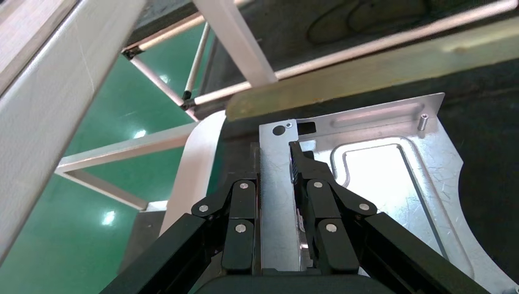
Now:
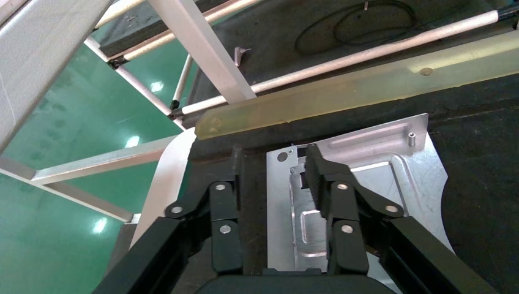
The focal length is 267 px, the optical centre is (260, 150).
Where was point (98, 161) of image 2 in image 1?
[118, 148]
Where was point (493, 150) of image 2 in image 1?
out of view
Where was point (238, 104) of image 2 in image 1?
[266, 87]
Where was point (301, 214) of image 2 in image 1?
hidden
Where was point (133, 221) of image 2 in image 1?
[148, 209]
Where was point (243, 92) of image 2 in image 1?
[268, 77]
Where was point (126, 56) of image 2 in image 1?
[141, 46]
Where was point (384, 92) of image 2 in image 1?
[417, 71]
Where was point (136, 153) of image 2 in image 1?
[158, 139]
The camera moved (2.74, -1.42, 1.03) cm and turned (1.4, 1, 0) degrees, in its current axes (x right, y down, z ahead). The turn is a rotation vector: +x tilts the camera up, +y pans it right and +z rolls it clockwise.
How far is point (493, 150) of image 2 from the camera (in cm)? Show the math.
Same point in image 1: out of view, so can't triangulate
Estimated depth ≈ 16.6 cm
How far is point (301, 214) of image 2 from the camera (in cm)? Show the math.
Same point in image 1: hidden, so can't triangulate
Estimated depth ≈ 19.3 cm
